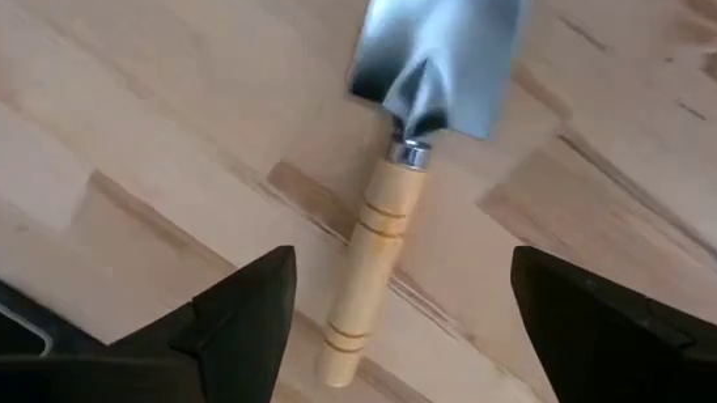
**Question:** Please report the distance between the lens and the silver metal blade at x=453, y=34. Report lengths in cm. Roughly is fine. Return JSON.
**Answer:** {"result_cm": 12}

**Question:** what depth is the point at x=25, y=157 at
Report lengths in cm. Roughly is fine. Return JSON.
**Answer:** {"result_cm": 17}

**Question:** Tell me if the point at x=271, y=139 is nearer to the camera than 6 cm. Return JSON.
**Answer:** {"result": false}

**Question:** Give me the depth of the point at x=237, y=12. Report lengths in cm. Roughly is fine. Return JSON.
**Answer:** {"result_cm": 13}

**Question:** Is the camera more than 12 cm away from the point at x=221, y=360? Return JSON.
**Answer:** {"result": false}

